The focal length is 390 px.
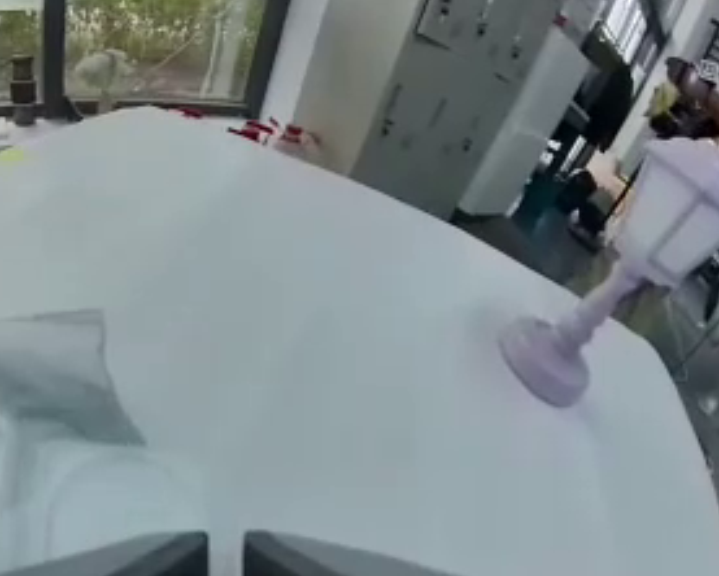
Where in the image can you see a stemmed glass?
[600,302]

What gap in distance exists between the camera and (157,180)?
28.5 centimetres

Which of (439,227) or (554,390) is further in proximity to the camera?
(439,227)

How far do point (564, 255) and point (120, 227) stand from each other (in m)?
2.89

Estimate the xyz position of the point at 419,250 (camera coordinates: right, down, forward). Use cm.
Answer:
(5.3, -3.3, 36.3)

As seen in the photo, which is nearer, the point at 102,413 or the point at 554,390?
the point at 102,413

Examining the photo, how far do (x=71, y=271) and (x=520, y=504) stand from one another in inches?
10.78

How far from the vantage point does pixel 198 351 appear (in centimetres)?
17.3

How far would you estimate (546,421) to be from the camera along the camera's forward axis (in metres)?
0.26

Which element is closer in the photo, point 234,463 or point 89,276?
point 234,463

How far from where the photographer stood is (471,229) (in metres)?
2.24

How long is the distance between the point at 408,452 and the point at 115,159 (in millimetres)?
321

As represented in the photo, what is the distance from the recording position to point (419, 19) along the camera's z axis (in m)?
1.22

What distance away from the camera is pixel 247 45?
5.461 feet

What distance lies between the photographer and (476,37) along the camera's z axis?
141.5 centimetres

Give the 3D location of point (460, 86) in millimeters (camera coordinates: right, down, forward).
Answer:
(427, -784, 1547)

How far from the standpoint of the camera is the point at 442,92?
1.50m

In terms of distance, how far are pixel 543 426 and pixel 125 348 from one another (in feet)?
0.84
